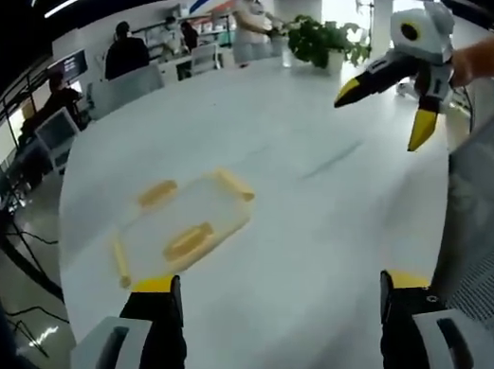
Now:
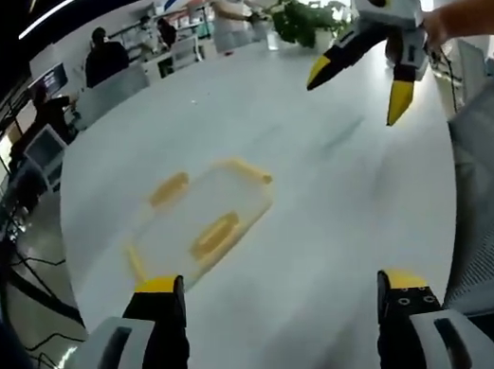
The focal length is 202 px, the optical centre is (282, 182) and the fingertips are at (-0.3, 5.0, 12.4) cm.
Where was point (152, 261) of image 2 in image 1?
[132, 256]
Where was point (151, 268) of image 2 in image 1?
[131, 262]
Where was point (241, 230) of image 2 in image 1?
[215, 240]
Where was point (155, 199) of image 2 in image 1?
[144, 200]
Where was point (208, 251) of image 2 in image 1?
[180, 254]
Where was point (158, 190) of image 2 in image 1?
[148, 193]
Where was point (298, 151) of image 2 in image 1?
[286, 172]
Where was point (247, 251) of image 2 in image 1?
[220, 260]
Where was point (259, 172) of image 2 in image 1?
[241, 189]
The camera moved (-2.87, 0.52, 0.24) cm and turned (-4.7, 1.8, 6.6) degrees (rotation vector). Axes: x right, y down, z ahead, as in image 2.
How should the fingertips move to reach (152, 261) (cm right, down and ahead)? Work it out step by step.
In image 1: (132, 256)
Lens distortion: too large to triangulate
Estimated depth ≈ 18.3 cm
Right of the camera ≈ -14.9 cm
Down from the camera ≈ 9.0 cm
From the fingertips = (right, down, depth) − fingertips = (-14.9, 9.0, 18.3) − (-0.3, 5.0, 12.4) = (-14.6, 4.0, 5.9) cm
Would closing now pinch that exact spot? no
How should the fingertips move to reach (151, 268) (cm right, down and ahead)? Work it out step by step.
In image 1: (131, 262)
Lens distortion: too large to triangulate
Estimated depth ≈ 17.7 cm
Right of the camera ≈ -14.7 cm
Down from the camera ≈ 9.6 cm
From the fingertips = (right, down, depth) − fingertips = (-14.7, 9.6, 17.7) − (-0.3, 5.0, 12.4) = (-14.4, 4.6, 5.3) cm
Would closing now pinch that exact spot? no
